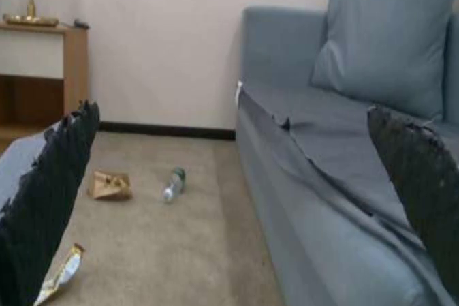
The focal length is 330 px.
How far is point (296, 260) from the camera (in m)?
0.69
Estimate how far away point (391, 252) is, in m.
0.42
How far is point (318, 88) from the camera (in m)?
1.60
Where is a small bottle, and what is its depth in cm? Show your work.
Location: (173, 189)
Edge pixels: (167, 203), (182, 169)
Span in the image = sqrt((182 - 167)**2 + (203 - 169)**2) = 37 px
Physical span ~ 14.3 cm
Distance from the camera = focal length * physical span / span in the image = 330 * 14.3 / 37 = 127.5 cm
